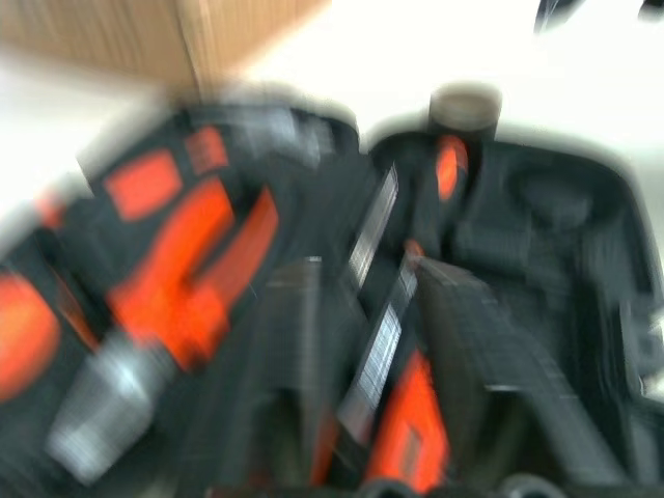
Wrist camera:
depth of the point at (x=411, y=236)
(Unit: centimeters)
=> 20.3 cm
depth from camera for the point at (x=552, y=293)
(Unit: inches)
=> 7.2 in
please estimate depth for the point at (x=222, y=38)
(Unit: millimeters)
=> 319 mm
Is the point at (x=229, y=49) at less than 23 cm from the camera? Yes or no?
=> no
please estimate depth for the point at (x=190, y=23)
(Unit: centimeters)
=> 30.0 cm
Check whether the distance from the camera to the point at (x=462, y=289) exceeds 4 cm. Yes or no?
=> yes
